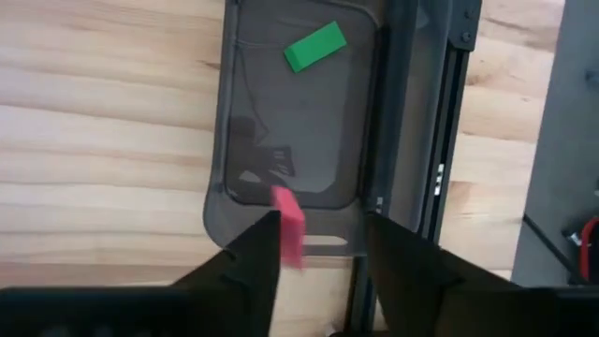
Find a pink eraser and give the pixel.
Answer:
(289, 227)

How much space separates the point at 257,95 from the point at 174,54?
71 mm

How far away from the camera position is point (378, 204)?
0.24 metres

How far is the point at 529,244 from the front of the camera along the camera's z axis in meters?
1.33

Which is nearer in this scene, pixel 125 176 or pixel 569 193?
pixel 125 176

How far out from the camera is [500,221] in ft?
1.02

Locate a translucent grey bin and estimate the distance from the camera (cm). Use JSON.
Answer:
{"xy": [280, 122], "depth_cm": 24.9}

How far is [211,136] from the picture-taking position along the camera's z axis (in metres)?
0.25

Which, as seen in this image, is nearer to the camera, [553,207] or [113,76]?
[113,76]

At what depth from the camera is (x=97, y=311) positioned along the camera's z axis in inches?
1.39

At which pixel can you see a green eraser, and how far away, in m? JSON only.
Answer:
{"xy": [314, 46], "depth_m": 0.245}

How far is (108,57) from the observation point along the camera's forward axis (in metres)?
0.23

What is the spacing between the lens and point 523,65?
0.973ft

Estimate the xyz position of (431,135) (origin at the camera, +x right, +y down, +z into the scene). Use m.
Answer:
(0.105, -0.028, 0.236)

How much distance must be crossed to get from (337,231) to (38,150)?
24.6 centimetres

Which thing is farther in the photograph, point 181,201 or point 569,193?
point 569,193

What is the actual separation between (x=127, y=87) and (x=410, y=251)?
9.35 inches

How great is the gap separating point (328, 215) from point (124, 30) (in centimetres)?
22.0

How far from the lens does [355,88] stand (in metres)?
0.26

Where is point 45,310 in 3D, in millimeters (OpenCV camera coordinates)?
(-29, 16, 35)
